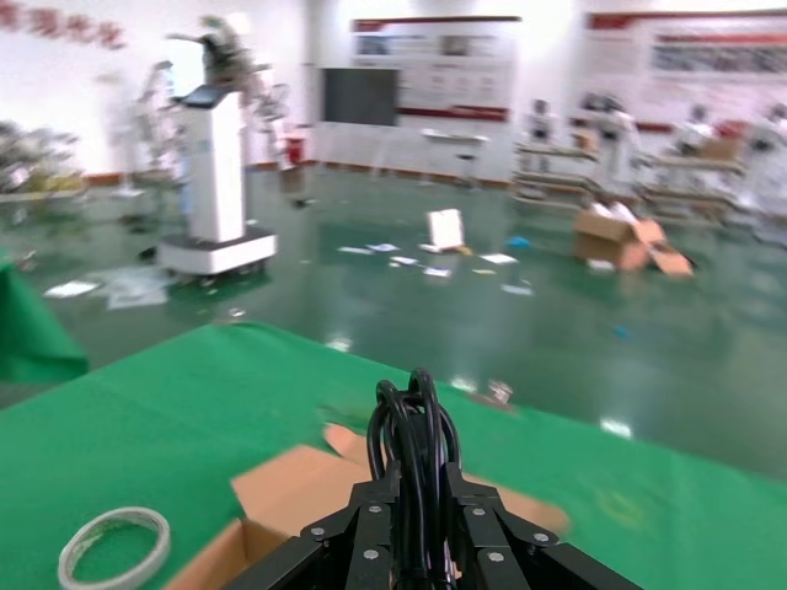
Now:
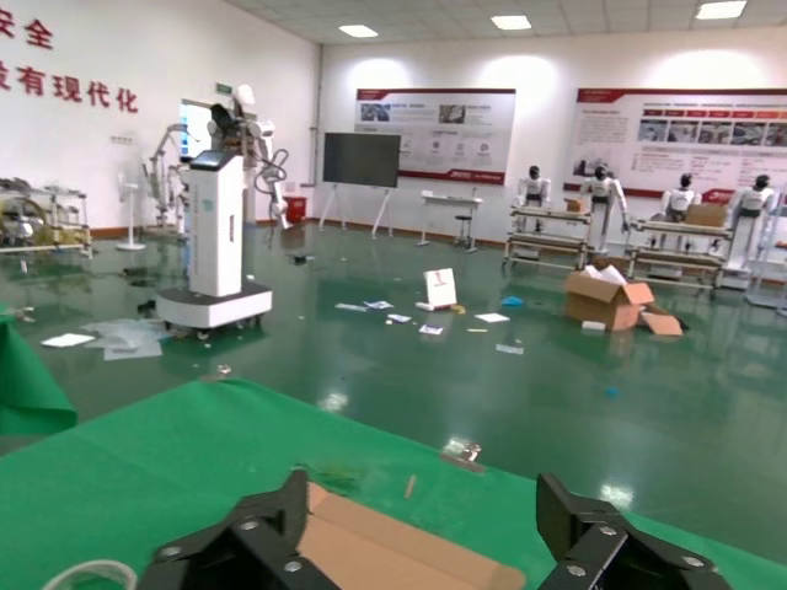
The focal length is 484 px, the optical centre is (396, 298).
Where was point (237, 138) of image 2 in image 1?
[231, 73]
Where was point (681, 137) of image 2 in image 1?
[696, 65]
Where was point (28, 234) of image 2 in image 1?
[20, 181]
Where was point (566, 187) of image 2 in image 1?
[573, 122]
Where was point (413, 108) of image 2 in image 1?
[413, 40]
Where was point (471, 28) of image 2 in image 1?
out of view
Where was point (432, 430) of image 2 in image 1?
[438, 370]
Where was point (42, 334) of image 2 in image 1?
[44, 284]
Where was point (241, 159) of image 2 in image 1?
[236, 95]
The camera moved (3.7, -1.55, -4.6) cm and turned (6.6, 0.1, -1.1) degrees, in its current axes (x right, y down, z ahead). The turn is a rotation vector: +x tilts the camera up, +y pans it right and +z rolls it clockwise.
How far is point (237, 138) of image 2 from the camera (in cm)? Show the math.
Match in image 1: (231, 73)
Lens distortion: small
Without the rotation = (231, 73) rotated by (-6.6, -0.1, 1.1) degrees = (241, 135)
Shift in x = 241 − 237 = 4 px, too small to triangulate
Estimated depth ≈ 312.6 cm
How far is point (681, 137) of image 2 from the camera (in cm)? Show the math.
Match in image 1: (696, 65)
Lens distortion: small
Without the rotation = (696, 65) rotated by (-6.6, -0.1, 1.1) degrees = (685, 136)
Shift in x = 685 − 681 = 4 px, too small to triangulate
Estimated depth ≈ 677.2 cm
